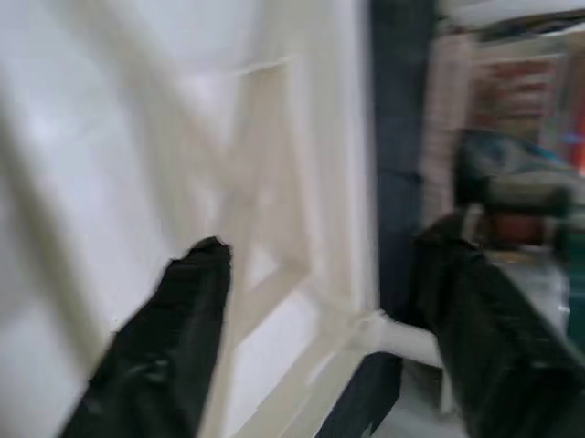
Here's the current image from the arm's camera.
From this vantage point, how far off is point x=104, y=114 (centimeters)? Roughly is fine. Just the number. 14
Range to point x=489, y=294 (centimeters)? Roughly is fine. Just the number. 7
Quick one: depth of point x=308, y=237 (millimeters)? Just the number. 290
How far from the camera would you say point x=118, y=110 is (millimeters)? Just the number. 149
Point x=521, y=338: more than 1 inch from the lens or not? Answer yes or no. Yes
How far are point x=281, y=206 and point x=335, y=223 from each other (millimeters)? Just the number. 84
